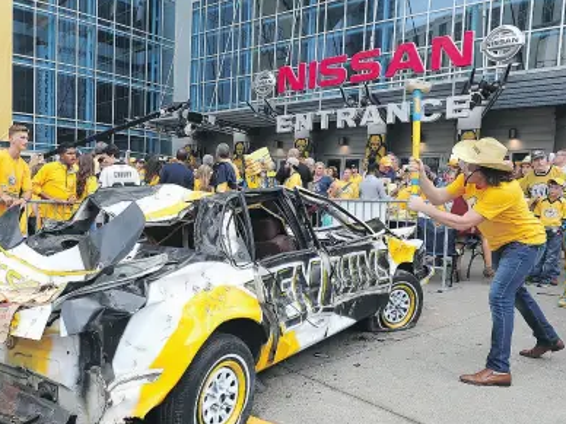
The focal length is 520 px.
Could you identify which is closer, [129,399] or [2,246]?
[129,399]

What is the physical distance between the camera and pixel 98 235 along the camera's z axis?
9.85 ft

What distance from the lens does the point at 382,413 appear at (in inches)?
143

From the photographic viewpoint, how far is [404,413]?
3.65m

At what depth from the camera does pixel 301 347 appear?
153 inches

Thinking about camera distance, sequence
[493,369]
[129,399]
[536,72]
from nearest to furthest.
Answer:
[129,399]
[493,369]
[536,72]

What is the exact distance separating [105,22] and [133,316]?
30146 mm

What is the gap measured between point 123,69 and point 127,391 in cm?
3055

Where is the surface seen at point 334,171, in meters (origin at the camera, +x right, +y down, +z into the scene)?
(1.38, -1.12, 14.87)

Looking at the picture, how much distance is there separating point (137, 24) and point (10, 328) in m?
32.2

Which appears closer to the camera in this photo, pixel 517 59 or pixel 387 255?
pixel 387 255

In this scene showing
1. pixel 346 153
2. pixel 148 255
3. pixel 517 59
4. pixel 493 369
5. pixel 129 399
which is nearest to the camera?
pixel 129 399

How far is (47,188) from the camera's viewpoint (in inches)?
260

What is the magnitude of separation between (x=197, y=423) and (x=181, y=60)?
3290 centimetres

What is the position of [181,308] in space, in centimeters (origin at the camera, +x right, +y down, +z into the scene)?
(-54, 51, 272)

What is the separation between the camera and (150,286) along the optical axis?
2637mm

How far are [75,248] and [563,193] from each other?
22.1 ft

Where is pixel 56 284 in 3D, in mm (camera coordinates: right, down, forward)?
(-1139, 368, 2497)

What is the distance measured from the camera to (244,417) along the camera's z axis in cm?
316

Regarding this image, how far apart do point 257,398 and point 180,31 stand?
33.3 meters

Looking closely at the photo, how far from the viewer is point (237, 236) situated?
11.5 ft

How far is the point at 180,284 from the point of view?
111 inches

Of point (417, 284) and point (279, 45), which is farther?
point (279, 45)
